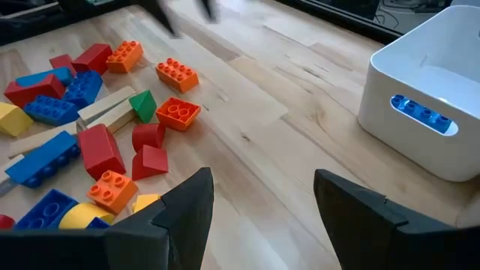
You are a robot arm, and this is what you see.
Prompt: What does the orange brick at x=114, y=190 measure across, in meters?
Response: ~0.036 meters.

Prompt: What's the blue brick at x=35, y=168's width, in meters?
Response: ~0.030 meters.

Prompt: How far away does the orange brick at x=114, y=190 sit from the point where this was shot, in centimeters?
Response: ~23.5 centimeters.

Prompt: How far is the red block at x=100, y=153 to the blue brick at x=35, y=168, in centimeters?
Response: ~6.7 centimeters.

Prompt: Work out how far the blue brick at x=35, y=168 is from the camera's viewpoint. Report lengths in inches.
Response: ~9.8 inches.

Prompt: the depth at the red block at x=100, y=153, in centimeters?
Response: ~25.3 centimeters.

